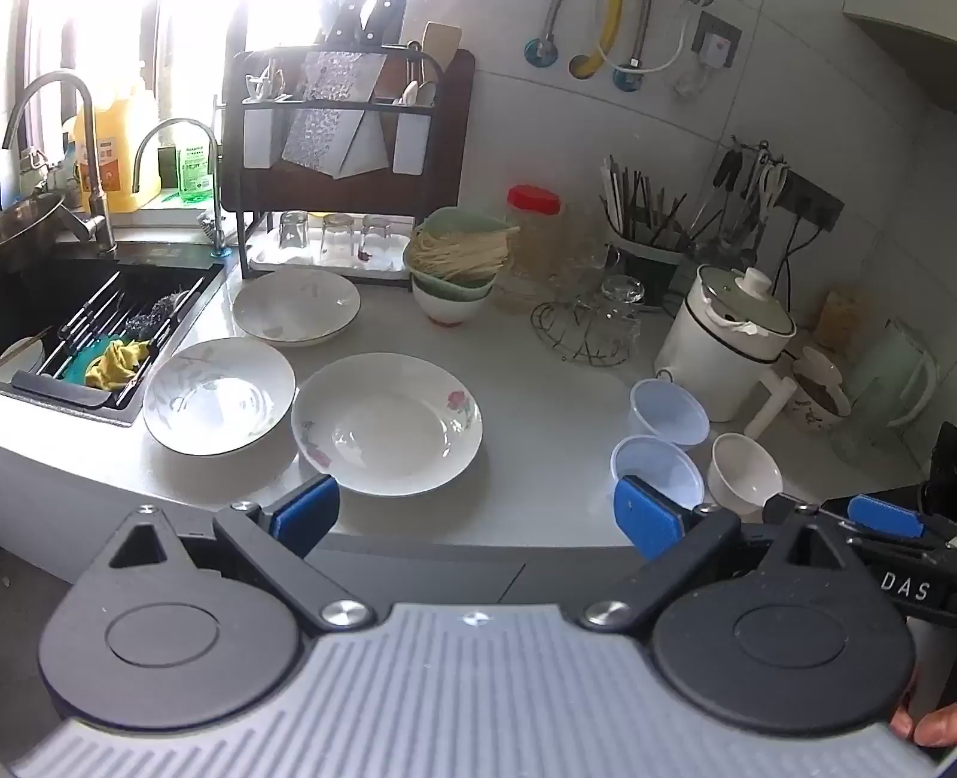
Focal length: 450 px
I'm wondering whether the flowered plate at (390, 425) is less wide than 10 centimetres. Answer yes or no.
No
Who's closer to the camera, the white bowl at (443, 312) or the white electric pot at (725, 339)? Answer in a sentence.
In the depth comparison of the white bowl at (443, 312) and the white electric pot at (725, 339), the closer one is the white electric pot.
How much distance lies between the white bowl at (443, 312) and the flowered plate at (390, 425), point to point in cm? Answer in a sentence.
Measured point to point, the white bowl at (443, 312) and the flowered plate at (390, 425) are 19.8 centimetres apart.
